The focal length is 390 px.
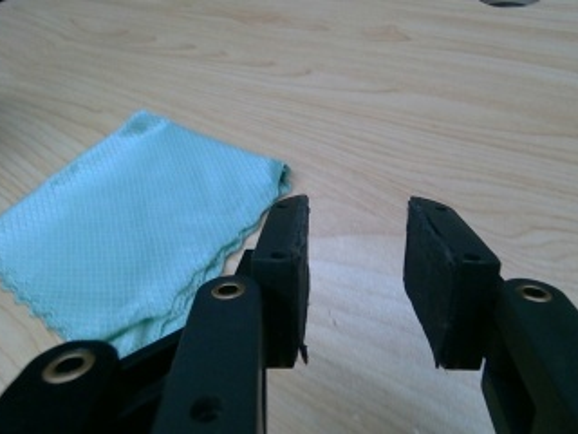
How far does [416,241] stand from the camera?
84 millimetres

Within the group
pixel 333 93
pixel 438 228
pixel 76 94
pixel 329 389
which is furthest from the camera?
pixel 76 94

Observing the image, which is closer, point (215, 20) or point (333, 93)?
point (333, 93)

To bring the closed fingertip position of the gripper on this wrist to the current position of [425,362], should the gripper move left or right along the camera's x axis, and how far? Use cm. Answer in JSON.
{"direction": "right", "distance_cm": 2.9}

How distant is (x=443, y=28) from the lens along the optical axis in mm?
277

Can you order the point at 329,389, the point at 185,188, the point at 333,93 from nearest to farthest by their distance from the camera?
the point at 329,389
the point at 185,188
the point at 333,93

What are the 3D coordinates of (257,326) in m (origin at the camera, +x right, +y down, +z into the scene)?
(-0.005, 0.017, 0.064)

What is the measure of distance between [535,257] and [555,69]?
0.14 meters

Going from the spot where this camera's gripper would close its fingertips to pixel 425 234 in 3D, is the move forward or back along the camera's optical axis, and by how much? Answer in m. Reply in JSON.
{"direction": "back", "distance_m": 0.033}

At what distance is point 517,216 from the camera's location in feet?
0.54

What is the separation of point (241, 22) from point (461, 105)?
0.715ft

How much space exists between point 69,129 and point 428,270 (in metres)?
0.29

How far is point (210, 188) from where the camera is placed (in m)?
0.22

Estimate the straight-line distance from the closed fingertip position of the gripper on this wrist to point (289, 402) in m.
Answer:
0.07

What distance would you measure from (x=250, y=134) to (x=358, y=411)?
0.545 ft

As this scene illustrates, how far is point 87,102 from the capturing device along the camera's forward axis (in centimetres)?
30.7

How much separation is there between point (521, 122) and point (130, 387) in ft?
0.71

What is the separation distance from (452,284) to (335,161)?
0.15 m

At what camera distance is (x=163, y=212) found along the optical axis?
0.21 meters

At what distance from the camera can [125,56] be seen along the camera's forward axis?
13.61 inches

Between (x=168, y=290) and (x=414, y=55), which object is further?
(x=414, y=55)

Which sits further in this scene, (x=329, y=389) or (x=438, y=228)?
(x=329, y=389)

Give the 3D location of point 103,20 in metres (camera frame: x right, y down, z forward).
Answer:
(-0.184, -0.197, 0.410)

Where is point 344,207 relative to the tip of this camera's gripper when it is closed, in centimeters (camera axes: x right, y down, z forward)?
(0.7, -1.1, 7.8)

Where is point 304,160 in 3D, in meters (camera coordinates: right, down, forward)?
(0.009, -0.031, 0.216)

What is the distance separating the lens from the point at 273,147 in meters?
0.23

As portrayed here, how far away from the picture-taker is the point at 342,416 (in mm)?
131
